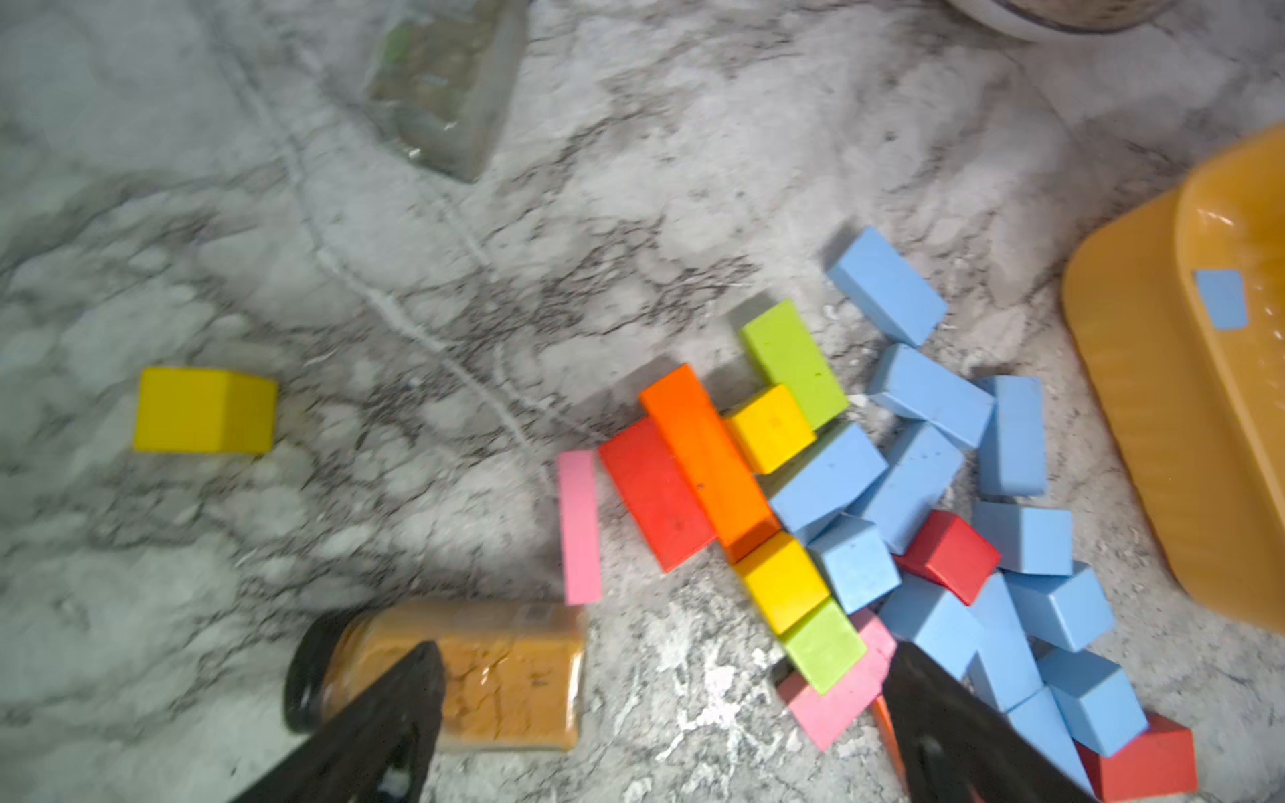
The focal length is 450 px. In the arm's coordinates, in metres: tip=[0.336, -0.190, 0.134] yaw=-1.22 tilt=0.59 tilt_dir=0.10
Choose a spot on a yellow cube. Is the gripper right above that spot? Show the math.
Yellow cube: pixel (203, 408)
Going straight down, the gripper lands at: (613, 549)
Offset right in the picture ≈ -0.158 m
Offset up in the picture ≈ 0.058 m
Picture right, in the arm's axes = (cos(yaw), sin(yaw)) = (cos(-1.22), sin(-1.22)) = (0.344, -0.939)
Picture up, in the arm's axes = (-sin(yaw), cos(yaw)) = (0.939, 0.344)
Move = offset right * picture right + offset up * picture up = -0.158 * (0.344, -0.939) + 0.058 * (0.939, 0.344) = (0.000, 0.168) m
New position = tip + move = (0.336, -0.190) + (0.000, 0.168) = (0.336, -0.022) m
Length of the move = sqrt(0.000^2 + 0.168^2) = 0.168 m
Lined up (within 0.02 m)? 0.168 >= 0.02, so no
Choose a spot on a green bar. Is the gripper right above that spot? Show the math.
Green bar: pixel (778, 341)
Going straight down, the gripper lands at: (613, 549)
Offset right in the picture ≈ 0.078 m
Offset up in the picture ≈ 0.093 m
Picture right, in the arm's axes = (cos(yaw), sin(yaw)) = (cos(-1.22), sin(-1.22)) = (0.344, -0.939)
Picture up, in the arm's axes = (-sin(yaw), cos(yaw)) = (0.939, 0.344)
Move = offset right * picture right + offset up * picture up = 0.078 * (0.344, -0.939) + 0.093 * (0.939, 0.344) = (0.114, -0.041) m
New position = tip + move = (0.336, -0.190) + (0.114, -0.041) = (0.450, -0.231) m
Length of the move = sqrt(0.114^2 + (-0.041)^2) = 0.121 m
Lined up (within 0.02 m)? 0.121 >= 0.02, so no
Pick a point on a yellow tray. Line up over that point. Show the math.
Yellow tray: pixel (1188, 383)
Going straight down, the gripper lands at: (613, 549)
Offset right in the picture ≈ 0.259 m
Offset up in the picture ≈ 0.073 m
Picture right, in the arm's axes = (cos(yaw), sin(yaw)) = (cos(-1.22), sin(-1.22)) = (0.344, -0.939)
Picture up, in the arm's axes = (-sin(yaw), cos(yaw)) = (0.939, 0.344)
Move = offset right * picture right + offset up * picture up = 0.259 * (0.344, -0.939) + 0.073 * (0.939, 0.344) = (0.158, -0.218) m
New position = tip + move = (0.336, -0.190) + (0.158, -0.218) = (0.494, -0.408) m
Length of the move = sqrt(0.158^2 + (-0.218)^2) = 0.269 m
Lined up already (within 0.02 m)? 0.269 >= 0.02, so no
